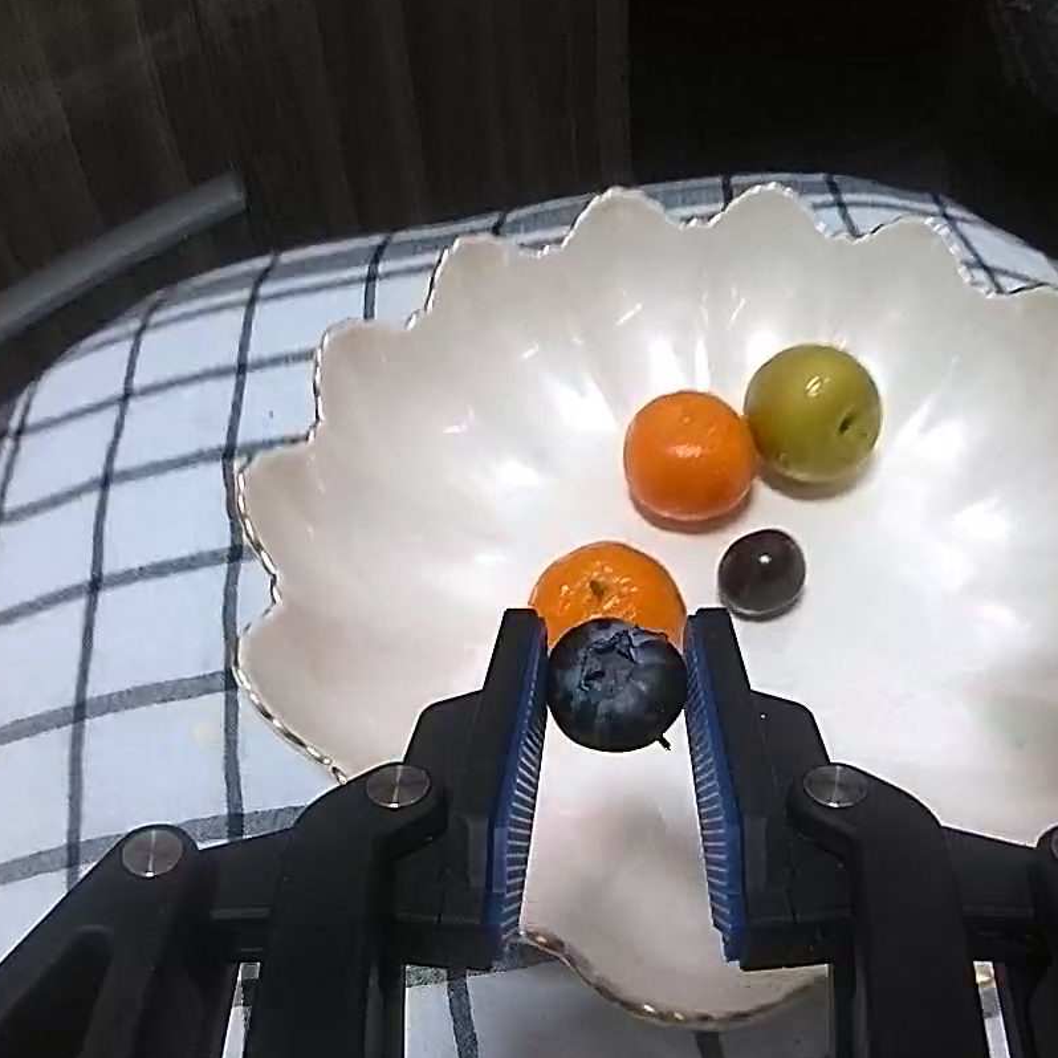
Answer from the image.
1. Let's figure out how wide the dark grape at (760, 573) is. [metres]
0.027 metres
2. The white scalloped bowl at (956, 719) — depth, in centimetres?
21.7 centimetres
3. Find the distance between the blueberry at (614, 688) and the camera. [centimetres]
11.2 centimetres
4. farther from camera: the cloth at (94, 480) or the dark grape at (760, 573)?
The cloth
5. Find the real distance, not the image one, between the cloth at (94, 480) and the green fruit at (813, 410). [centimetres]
29.0 centimetres
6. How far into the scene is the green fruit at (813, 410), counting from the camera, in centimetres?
26.1 centimetres
